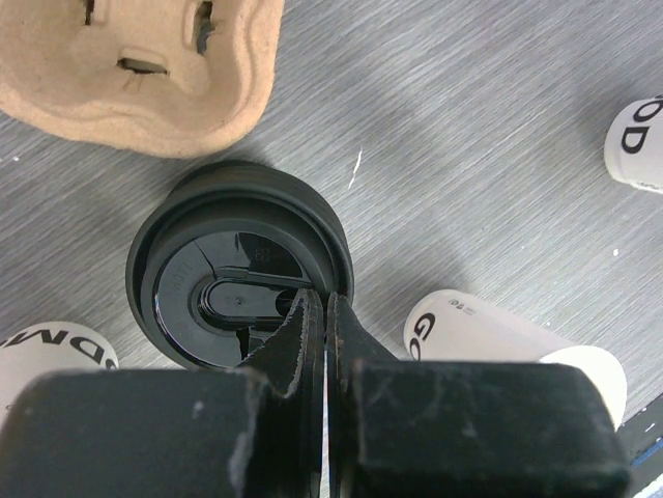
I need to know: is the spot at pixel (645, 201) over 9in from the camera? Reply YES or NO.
YES.

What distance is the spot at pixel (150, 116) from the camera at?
Around 153mm.

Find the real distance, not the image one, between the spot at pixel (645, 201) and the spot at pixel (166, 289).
365mm or so.

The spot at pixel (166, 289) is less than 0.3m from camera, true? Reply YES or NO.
YES.

